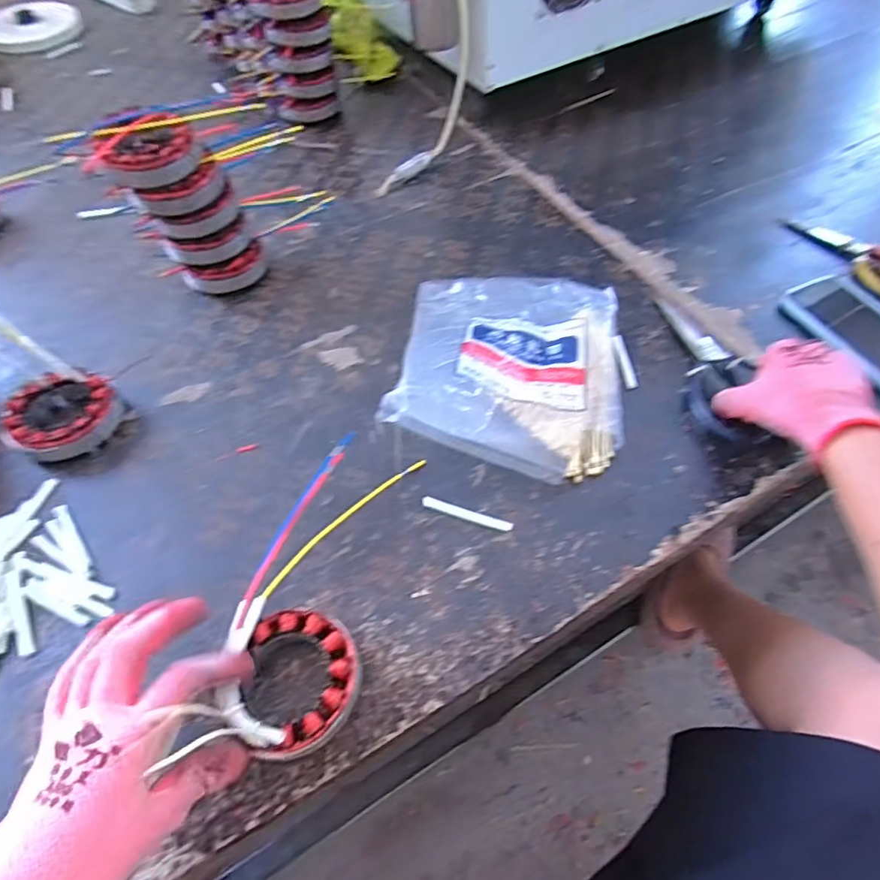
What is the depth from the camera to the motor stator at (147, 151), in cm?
50.3
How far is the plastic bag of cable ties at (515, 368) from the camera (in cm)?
50.6
